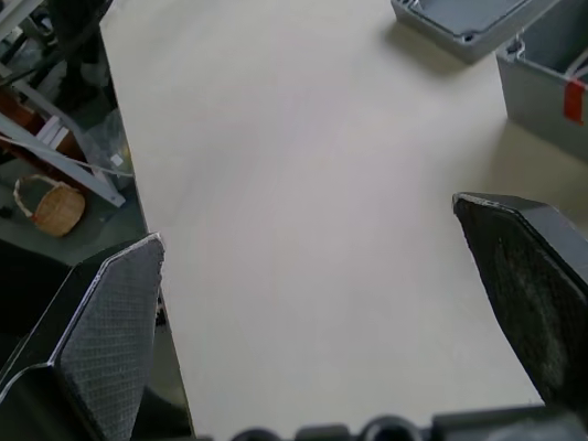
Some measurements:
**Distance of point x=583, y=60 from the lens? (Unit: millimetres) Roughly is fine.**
218 mm

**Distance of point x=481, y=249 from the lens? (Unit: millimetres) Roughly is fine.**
96 mm

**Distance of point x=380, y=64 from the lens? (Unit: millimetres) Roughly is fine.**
293 mm

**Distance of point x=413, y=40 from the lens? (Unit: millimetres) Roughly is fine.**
290 mm

